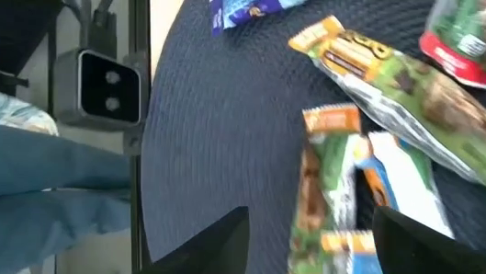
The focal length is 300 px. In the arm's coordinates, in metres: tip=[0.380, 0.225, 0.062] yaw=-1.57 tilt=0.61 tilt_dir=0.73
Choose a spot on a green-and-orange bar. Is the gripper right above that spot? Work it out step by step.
Green-and-orange bar: pixel (329, 192)
Going straight down, the gripper lands at: (336, 211)
Gap right in the picture ≈ -0.003 m
Gap up in the picture ≈ 0.009 m
Picture right, in the arm's axes = (cos(yaw), sin(yaw)) = (cos(-1.57), sin(-1.57)) = (0.001, -1.000)
Picture up, in the arm's axes = (-sin(yaw), cos(yaw)) = (1.000, 0.001)
Move = gap right × picture right + gap up × picture up = -0.003 × (0.001, -1.000) + 0.009 × (1.000, 0.001) = (0.009, 0.003) m
New position = tip + move = (0.380, 0.225) + (0.009, 0.003) = (0.389, 0.228) m
Distance to move = √(0.009² + 0.003²) = 0.009 m
Lined up (within 0.02 m)? 0.009 < 0.02, so yes
